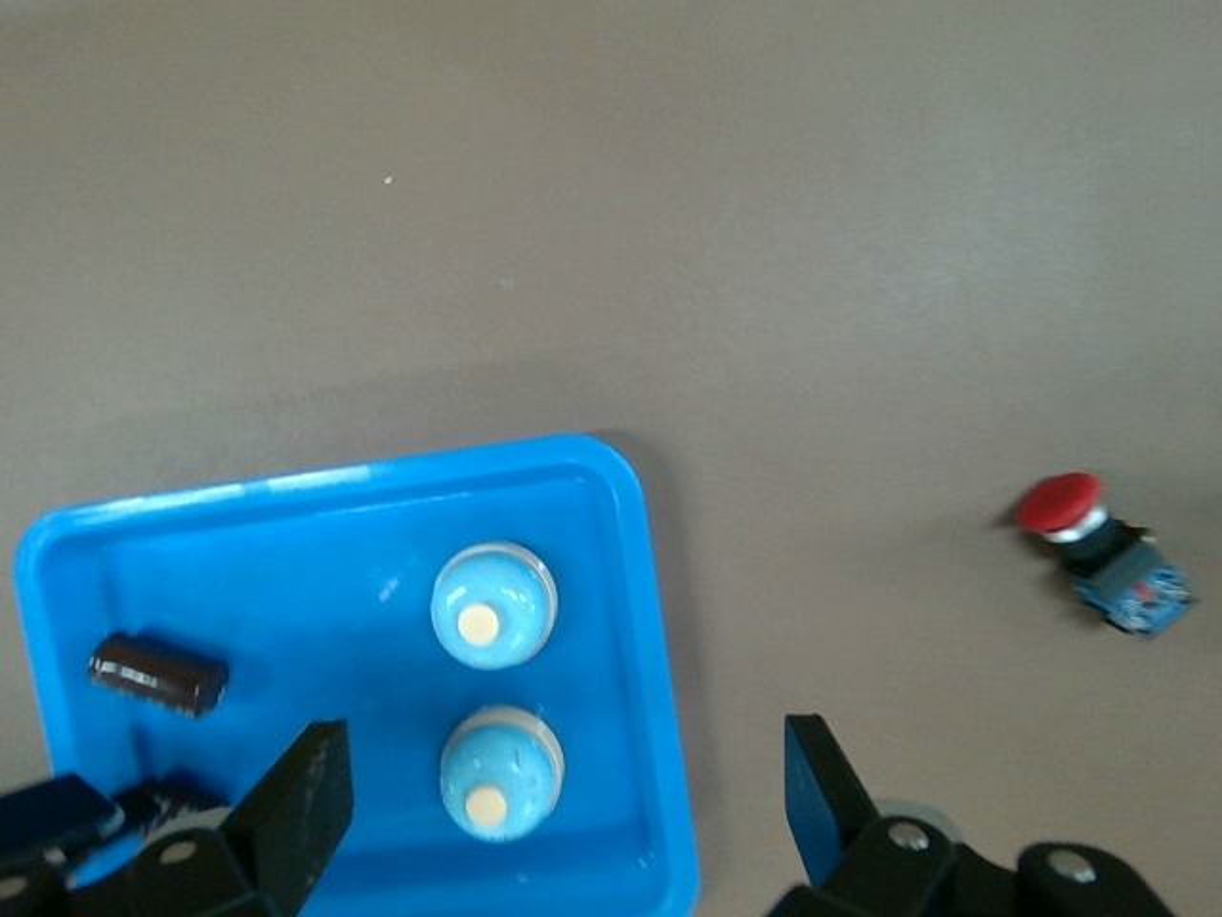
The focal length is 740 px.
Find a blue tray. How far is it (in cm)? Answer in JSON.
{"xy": [294, 577], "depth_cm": 39.7}
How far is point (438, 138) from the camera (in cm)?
37.3
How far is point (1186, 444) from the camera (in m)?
0.362
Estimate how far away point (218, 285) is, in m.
0.388
